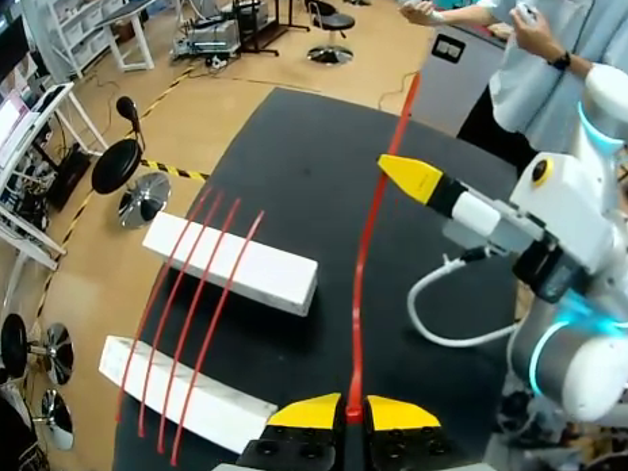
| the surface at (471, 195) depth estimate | 6.8 inches |
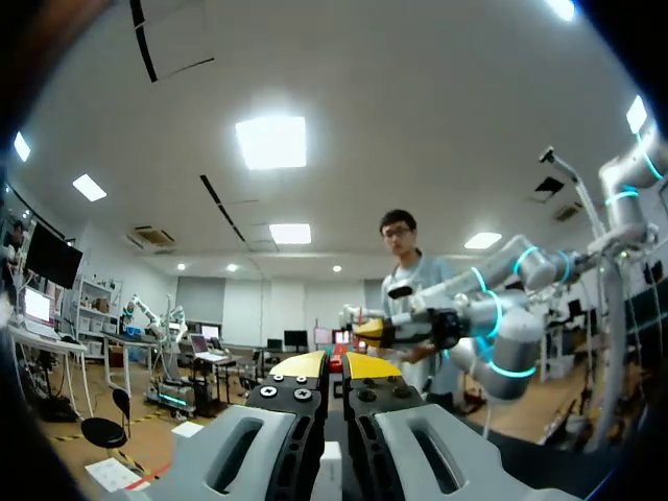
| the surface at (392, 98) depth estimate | 53.0 inches |
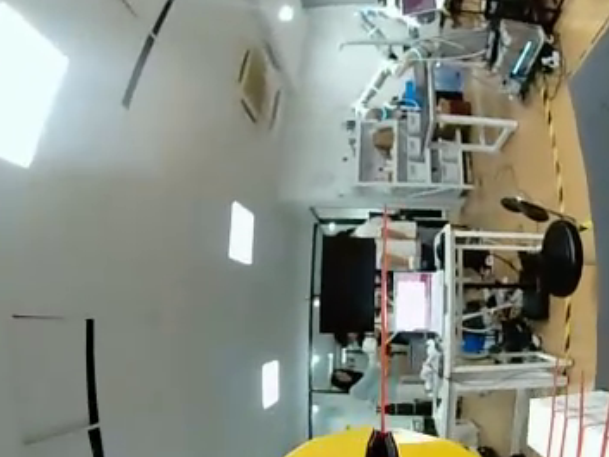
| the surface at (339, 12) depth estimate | 211.3 inches |
